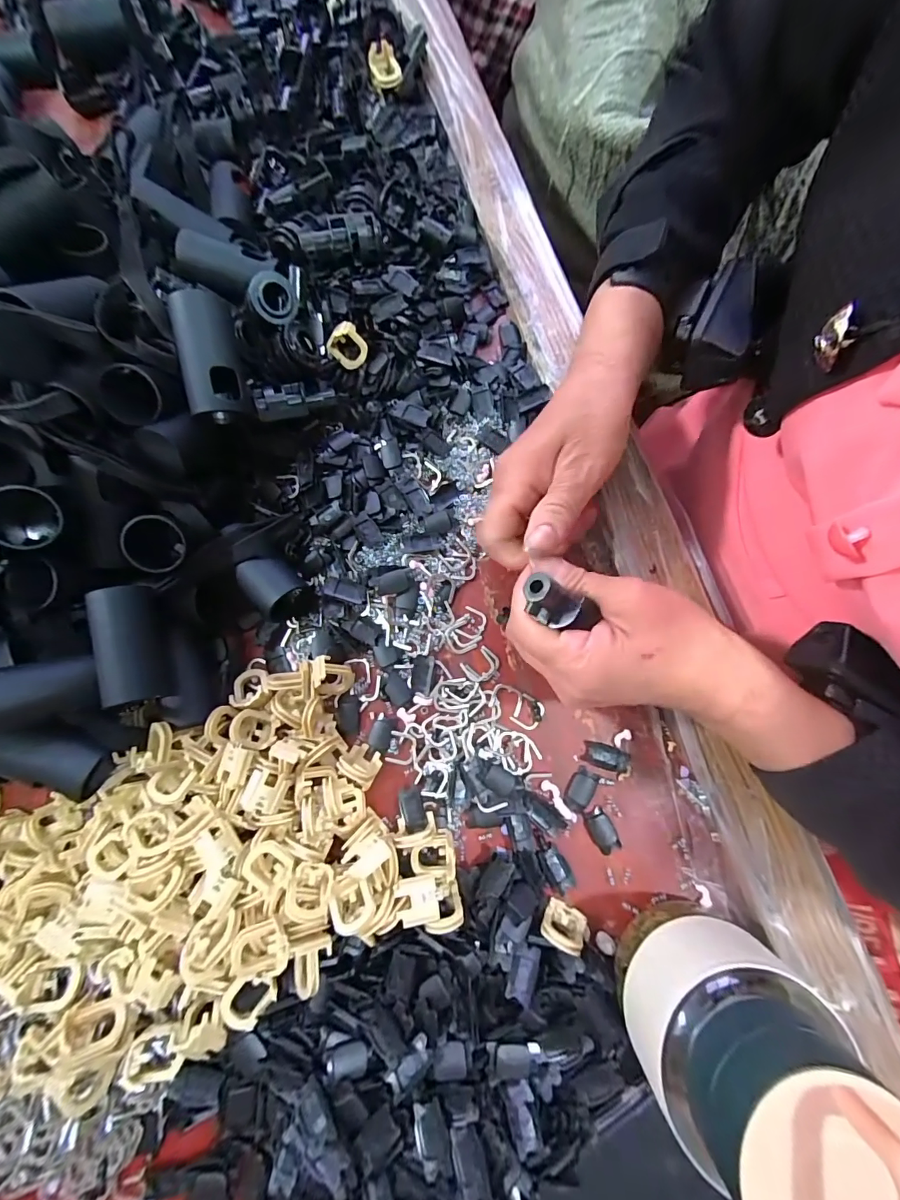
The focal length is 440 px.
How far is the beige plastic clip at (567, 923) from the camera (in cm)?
22.9
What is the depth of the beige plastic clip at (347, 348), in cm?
29.6
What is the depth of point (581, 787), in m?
0.253
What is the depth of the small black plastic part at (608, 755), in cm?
25.7
